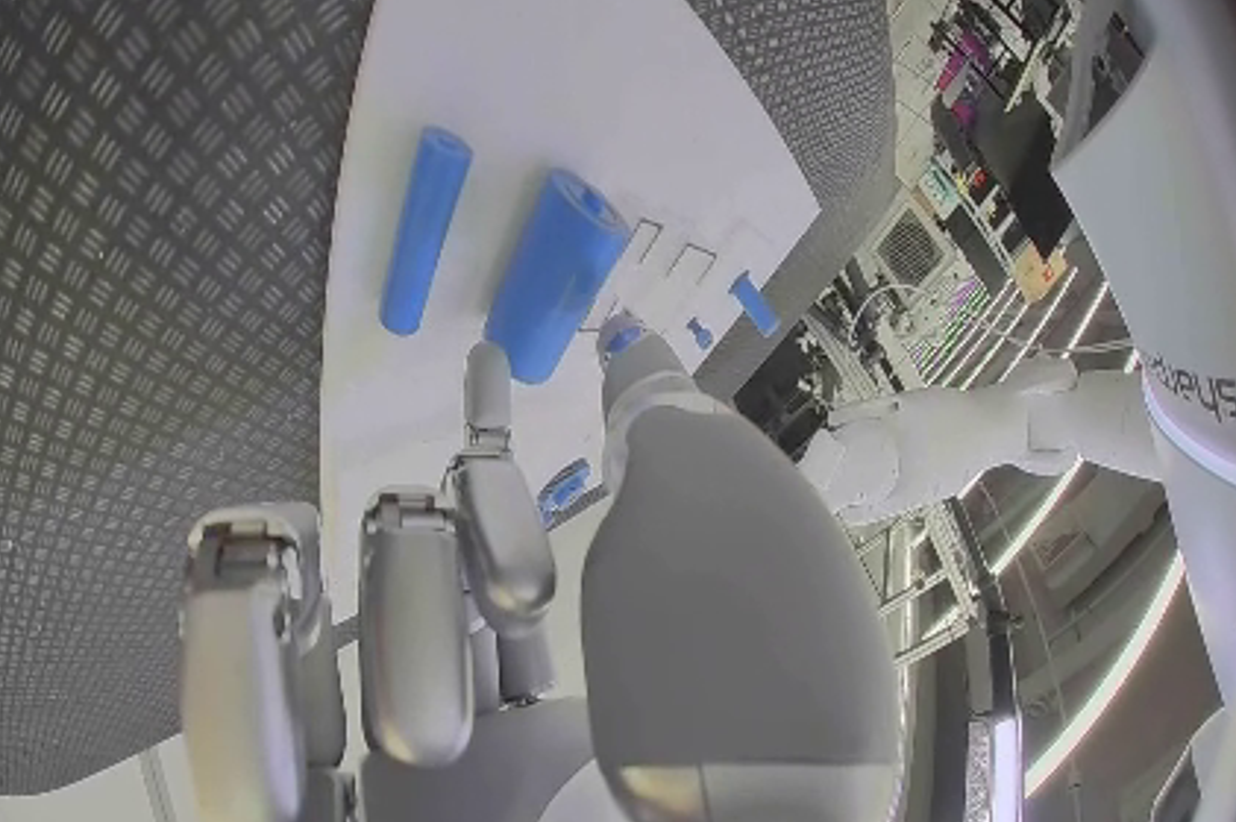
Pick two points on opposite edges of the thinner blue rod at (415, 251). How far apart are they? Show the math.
True size: about 4.9 cm
Edge pixels: (393, 331), (450, 133)
Apparent size = sqrt((450 - 393)^2 + (331 - 133)^2) = 206 px
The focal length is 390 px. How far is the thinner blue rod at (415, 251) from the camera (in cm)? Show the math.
Depth = focal length * true size / apparent size = 390 * 4.9 / 206 = 9.3 cm
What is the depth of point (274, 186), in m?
0.076
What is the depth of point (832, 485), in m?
0.364
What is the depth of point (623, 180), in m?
0.146
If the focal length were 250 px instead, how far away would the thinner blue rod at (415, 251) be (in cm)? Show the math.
Depth = focal length * true size / apparent size = 250 * 4.9 / 206 = 5.9 cm
